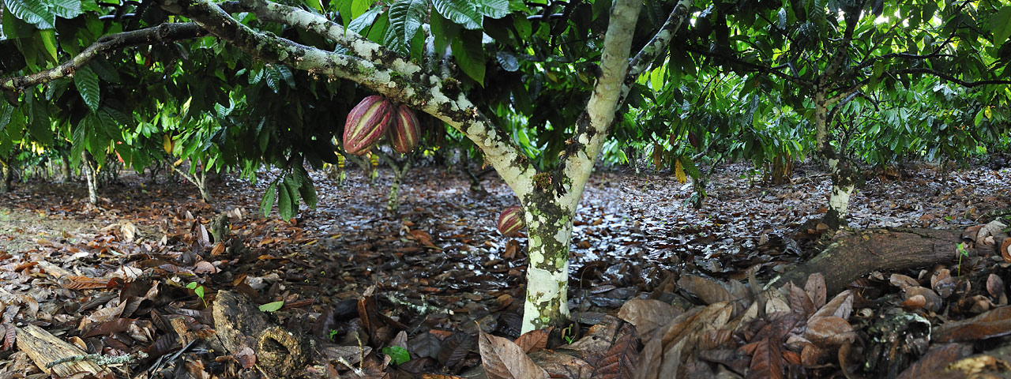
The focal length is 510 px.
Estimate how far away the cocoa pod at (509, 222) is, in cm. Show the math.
Edge pixels: (511, 206), (511, 236)
True size ≈ 9.1 cm
Apparent size = 236 − 206 = 30 px
Depth = focal length × true size ÷ apparent size = 510 × 9.1 ÷ 30 = 154.7 cm
